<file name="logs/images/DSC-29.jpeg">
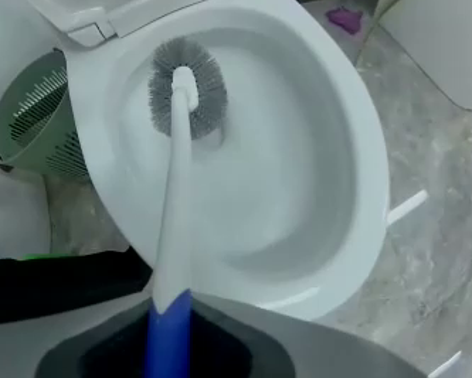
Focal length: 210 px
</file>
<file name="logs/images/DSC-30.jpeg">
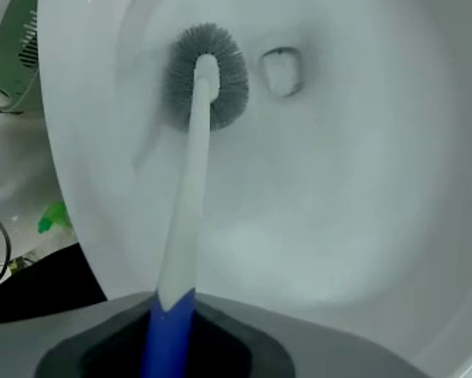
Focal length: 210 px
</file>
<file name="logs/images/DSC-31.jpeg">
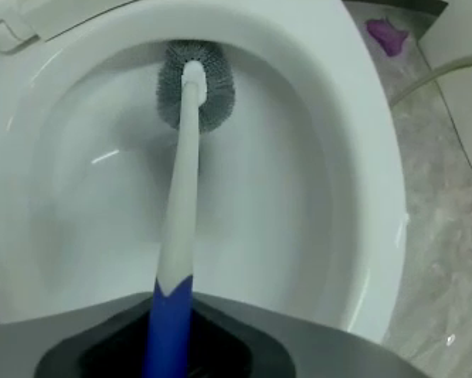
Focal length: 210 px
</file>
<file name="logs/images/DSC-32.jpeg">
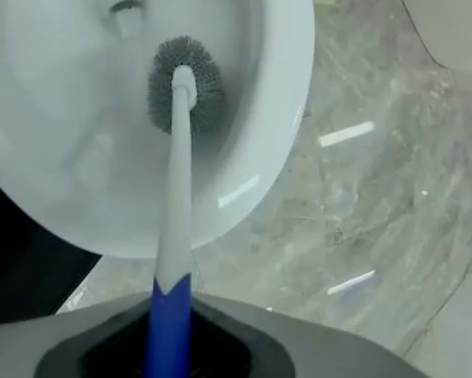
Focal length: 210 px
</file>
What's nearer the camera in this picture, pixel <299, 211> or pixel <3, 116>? pixel <3, 116>
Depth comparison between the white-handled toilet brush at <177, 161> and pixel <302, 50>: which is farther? pixel <302, 50>
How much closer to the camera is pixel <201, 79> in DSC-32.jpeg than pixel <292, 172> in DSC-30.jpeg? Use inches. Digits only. 2.4
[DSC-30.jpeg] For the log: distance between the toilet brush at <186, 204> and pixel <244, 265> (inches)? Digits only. 5.6
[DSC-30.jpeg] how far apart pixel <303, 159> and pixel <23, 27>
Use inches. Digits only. 28.6
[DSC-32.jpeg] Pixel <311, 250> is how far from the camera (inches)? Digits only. 26.5
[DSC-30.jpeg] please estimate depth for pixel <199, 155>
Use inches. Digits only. 5.0
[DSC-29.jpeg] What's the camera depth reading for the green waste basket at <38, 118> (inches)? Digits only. 21.1
